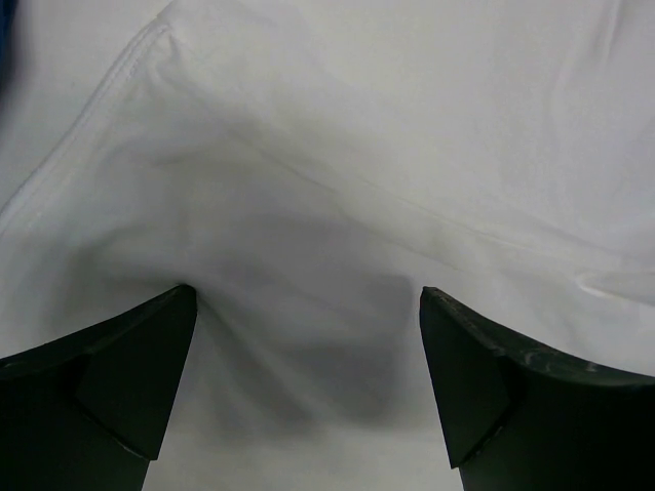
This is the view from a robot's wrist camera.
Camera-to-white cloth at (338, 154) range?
around 14.8 centimeters
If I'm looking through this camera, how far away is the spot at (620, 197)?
around 17.1 centimeters
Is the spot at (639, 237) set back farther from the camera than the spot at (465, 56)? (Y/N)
Y
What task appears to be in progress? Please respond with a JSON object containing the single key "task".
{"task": "handling or folding a piece of white fabric"}
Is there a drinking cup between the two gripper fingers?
No, there is not.
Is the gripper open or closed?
The gripper is open.
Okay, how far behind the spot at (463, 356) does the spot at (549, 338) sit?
around 7.8 centimeters
